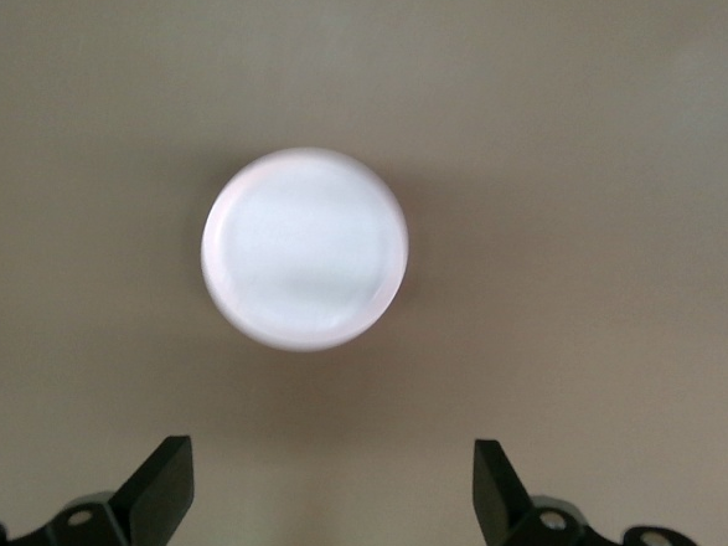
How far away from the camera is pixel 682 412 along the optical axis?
1.810 ft

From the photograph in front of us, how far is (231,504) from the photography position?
54.6cm

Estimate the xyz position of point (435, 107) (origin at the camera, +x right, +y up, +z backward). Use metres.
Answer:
(0.064, 0.146, -0.424)

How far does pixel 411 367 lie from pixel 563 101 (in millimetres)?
297

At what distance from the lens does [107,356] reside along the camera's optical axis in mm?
478

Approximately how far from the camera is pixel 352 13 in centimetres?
39.5

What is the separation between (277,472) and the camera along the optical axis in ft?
1.761

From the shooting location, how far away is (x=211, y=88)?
0.406 meters

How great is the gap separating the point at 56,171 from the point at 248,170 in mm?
169

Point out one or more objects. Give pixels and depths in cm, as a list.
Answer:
- pink plate (304, 248): 45.4 cm

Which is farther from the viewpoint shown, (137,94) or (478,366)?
(478,366)

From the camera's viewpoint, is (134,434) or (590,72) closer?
(590,72)

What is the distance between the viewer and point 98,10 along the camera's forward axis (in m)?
0.382

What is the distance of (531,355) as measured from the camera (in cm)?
51.2

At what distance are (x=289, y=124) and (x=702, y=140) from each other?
0.389 metres

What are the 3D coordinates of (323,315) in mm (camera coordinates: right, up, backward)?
(-40, -42, -476)

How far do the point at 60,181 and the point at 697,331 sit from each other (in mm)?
657

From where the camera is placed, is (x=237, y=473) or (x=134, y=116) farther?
(x=237, y=473)
